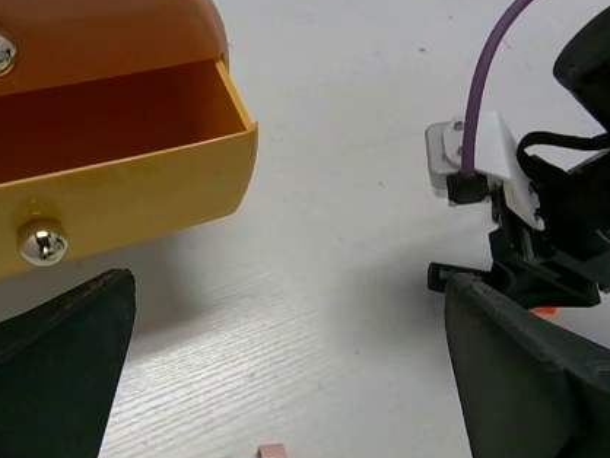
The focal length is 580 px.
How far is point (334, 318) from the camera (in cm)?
43.5
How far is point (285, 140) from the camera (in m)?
0.507
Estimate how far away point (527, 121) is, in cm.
59.2
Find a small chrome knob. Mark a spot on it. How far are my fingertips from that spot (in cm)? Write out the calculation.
Where the fingertips would meet: at (286, 284), depth ~ 14.9 cm
Small chrome knob: at (44, 242), depth ~ 26.6 cm
Forward = object depth - fingertip depth = 26.6 - 14.9 = 11.7 cm
Right of the fingertips ~ -11.7 cm
Down from the fingertips ~ -0.6 cm
Distance = sqrt(forward**2 + right**2 + down**2) = sqrt(11.7**2 + (-11.7)**2 + (-0.6)**2) = 16.6 cm
